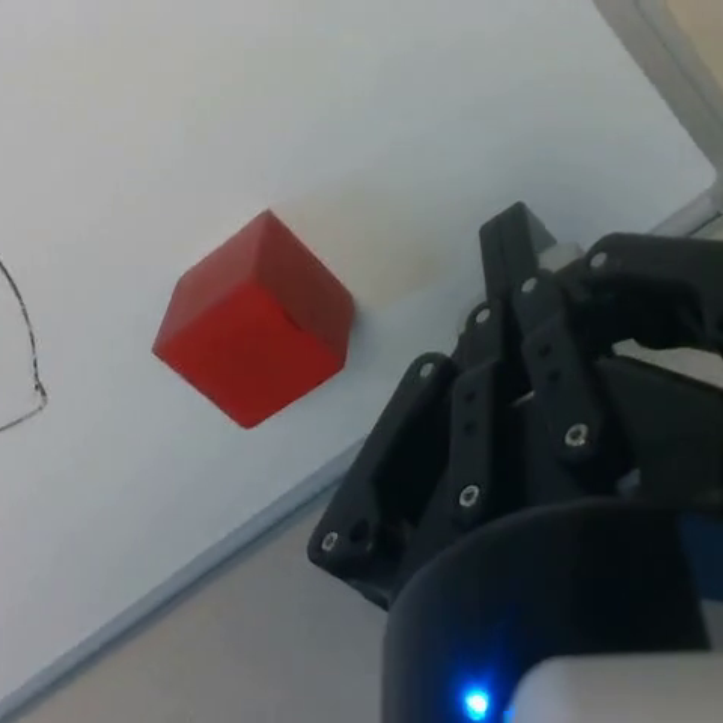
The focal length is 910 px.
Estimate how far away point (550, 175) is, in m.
0.335
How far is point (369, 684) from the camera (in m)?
0.531
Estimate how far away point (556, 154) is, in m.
0.331
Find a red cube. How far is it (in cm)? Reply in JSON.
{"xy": [252, 318], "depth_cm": 30.9}
